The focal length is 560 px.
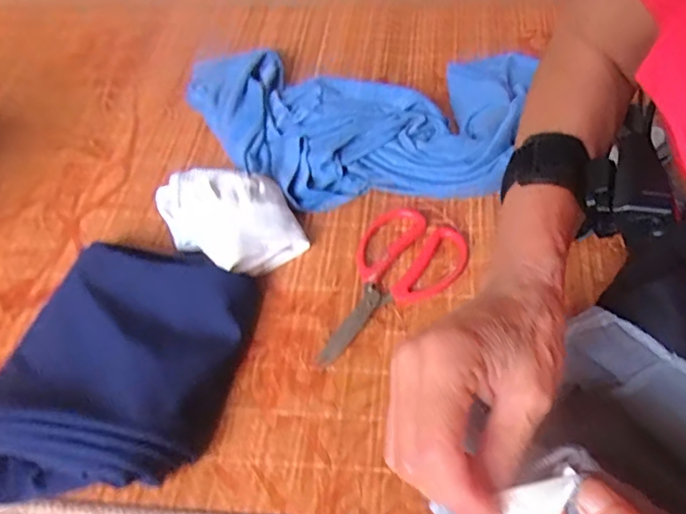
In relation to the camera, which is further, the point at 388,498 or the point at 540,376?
the point at 388,498

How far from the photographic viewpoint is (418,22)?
0.787m

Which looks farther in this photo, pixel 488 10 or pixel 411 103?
pixel 488 10

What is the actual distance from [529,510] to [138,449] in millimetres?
310

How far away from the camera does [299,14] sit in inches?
32.83

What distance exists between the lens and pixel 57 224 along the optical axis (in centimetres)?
64.4

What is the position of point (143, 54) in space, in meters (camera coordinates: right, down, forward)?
(-0.269, -0.277, 0.819)

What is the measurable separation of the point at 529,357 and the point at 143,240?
47.4 centimetres

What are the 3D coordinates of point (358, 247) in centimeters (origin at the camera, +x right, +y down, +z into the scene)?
(1.7, -0.9, 56.6)

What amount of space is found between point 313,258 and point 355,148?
136mm

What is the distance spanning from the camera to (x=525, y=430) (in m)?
0.221

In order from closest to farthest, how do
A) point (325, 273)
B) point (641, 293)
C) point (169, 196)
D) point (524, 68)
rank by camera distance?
point (641, 293) < point (325, 273) < point (169, 196) < point (524, 68)

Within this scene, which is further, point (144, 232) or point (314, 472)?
point (144, 232)

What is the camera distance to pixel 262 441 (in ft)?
1.515

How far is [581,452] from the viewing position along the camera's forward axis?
0.222 meters

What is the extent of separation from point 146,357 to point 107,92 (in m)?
0.443

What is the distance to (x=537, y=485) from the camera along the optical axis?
8.45 inches

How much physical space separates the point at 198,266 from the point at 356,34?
43.7cm

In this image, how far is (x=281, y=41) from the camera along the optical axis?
0.810 metres

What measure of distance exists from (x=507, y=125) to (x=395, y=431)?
41.4 cm

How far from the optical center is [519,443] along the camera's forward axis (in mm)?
221

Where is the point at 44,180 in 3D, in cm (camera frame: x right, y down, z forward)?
(-33.7, -8.6, 69.0)

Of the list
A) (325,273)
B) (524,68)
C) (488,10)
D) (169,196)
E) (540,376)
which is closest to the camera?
(540,376)
